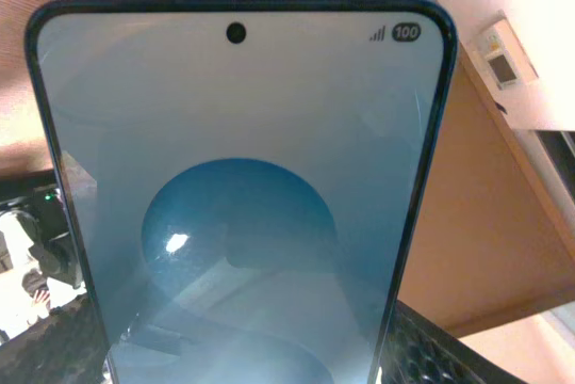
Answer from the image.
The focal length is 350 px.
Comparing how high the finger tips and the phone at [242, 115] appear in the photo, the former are lower.
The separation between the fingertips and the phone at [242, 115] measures 0.058m.
